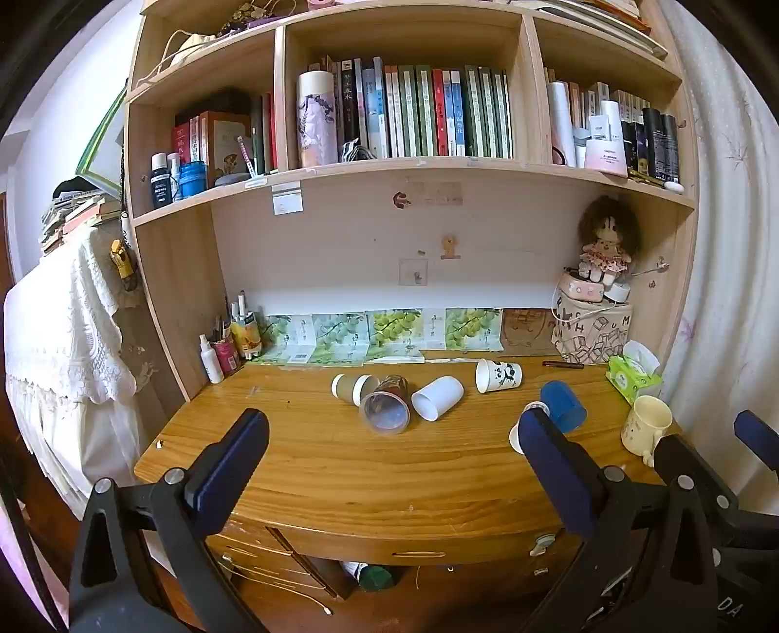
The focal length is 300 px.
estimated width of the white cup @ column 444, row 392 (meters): 0.060
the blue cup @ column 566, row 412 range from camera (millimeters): 452
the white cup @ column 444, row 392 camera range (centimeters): 54.9
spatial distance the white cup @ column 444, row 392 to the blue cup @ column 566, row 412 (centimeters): 23.4
